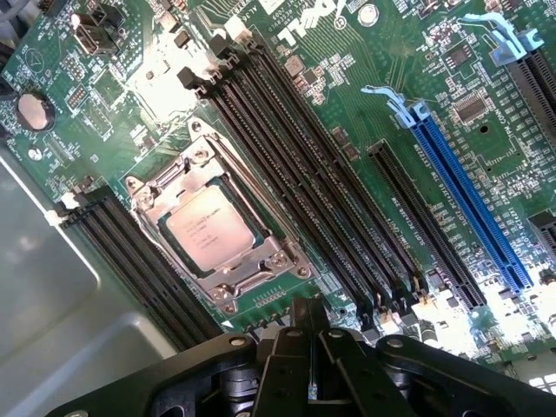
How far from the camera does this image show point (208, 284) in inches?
7.85

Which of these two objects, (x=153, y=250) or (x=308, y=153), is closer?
(x=308, y=153)

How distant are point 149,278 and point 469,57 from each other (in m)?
0.204

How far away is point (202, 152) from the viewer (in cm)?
17.1

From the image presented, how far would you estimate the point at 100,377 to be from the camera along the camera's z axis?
7.70 inches

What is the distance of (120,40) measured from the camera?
6.65 inches

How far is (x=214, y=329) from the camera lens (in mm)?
219

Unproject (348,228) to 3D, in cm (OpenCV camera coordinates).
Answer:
(3.5, 0.8, 16.7)

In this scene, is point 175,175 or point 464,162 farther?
point 175,175

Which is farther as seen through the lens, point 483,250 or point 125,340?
point 125,340

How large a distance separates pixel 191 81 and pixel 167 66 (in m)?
0.031

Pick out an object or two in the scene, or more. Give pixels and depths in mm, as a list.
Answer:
- cpu cover (251, 271): 188 mm
- green motherboard (348, 114): 152 mm

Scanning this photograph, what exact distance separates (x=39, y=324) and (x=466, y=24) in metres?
0.246

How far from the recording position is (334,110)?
153 millimetres

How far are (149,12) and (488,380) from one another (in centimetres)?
19.2

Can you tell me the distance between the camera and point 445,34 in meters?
0.132

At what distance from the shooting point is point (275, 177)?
6.54 inches

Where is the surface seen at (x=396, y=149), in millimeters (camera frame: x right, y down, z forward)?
(53, -28, 152)
